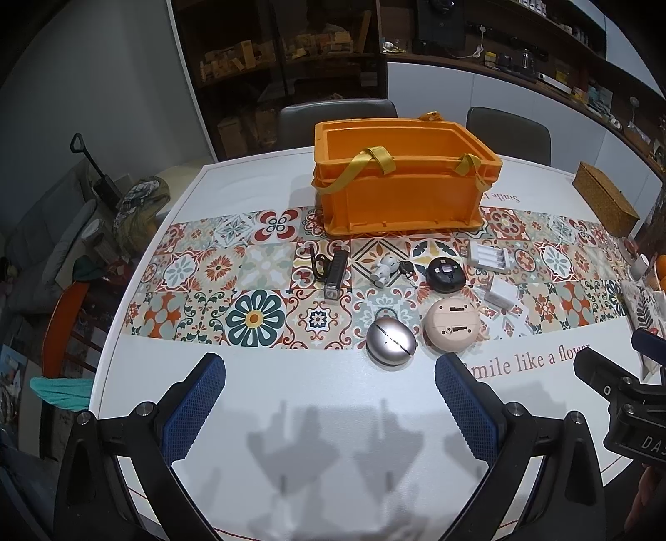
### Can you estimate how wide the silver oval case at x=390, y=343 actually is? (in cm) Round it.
About 6cm.

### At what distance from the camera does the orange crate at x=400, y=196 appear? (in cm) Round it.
About 36cm.

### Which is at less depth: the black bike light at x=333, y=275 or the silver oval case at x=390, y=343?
The silver oval case.

